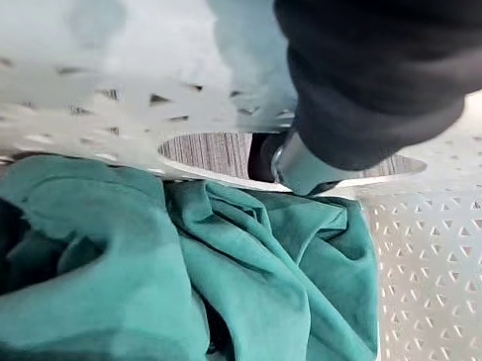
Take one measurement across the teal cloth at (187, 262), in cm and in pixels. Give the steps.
Actual size ≈ 18.0 cm
Endpoints: (10, 262), (374, 262)
Size in the image = 374 - 10 = 364 px
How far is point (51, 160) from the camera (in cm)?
11.5
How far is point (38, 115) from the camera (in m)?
0.086
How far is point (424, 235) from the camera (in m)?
0.231
